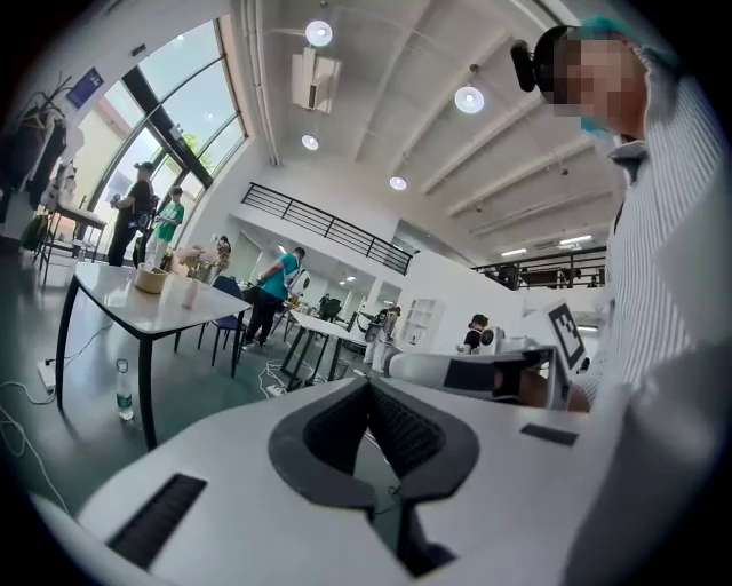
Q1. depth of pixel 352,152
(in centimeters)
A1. 537.6 cm, roughly.

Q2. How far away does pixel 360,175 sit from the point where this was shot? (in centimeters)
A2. That's 600.6 cm.

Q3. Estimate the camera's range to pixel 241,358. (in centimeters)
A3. The depth is 186.7 cm.

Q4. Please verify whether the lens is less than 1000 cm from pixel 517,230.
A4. Yes

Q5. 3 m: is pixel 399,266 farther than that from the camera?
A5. Yes

